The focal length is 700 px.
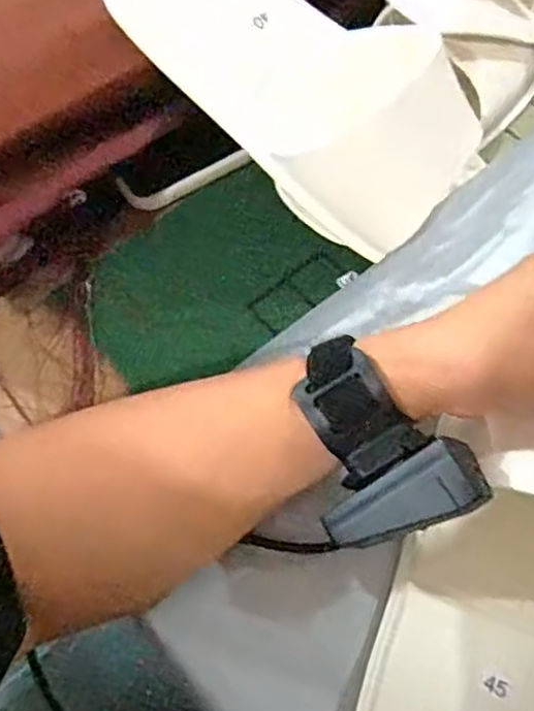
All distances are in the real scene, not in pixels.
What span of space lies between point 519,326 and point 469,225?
139mm

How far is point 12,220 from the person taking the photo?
1.102 feet

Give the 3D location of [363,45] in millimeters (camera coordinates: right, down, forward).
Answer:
(50, -162, 361)

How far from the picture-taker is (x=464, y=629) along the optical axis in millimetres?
321

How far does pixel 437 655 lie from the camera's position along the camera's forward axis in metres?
0.319

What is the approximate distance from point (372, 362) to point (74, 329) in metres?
0.186

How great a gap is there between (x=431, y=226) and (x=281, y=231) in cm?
9.0

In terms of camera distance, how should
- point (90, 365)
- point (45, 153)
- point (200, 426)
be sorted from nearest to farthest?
point (200, 426)
point (45, 153)
point (90, 365)

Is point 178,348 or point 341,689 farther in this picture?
point 178,348

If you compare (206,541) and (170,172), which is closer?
(206,541)

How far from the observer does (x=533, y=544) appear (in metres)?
0.419

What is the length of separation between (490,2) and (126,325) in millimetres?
294

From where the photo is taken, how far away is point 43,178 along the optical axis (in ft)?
1.116

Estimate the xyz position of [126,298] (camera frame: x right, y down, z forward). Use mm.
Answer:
(-82, -33, 408)

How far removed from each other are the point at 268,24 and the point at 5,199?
0.534 ft

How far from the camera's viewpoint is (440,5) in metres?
0.414

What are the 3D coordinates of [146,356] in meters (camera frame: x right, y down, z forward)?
(-0.068, 0.000, 0.395)

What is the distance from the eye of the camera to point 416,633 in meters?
0.323

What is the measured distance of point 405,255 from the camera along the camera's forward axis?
1.297 ft

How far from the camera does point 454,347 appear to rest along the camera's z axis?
29.3 cm

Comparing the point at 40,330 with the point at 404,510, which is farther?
the point at 40,330

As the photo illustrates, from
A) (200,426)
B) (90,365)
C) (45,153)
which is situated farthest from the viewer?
(90,365)

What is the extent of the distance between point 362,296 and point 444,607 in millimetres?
167
